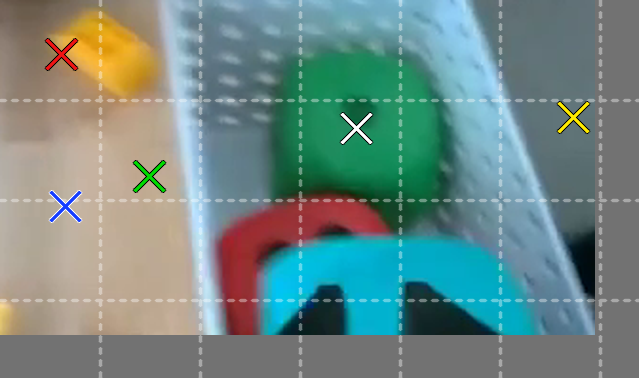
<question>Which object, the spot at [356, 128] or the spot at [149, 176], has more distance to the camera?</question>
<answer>spot at [149, 176]</answer>
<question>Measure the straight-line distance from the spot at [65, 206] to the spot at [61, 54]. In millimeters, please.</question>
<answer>106</answer>
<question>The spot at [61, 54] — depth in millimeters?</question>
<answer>396</answer>
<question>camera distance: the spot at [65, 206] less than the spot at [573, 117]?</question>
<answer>Yep</answer>
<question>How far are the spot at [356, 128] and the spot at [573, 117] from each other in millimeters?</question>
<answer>1340</answer>
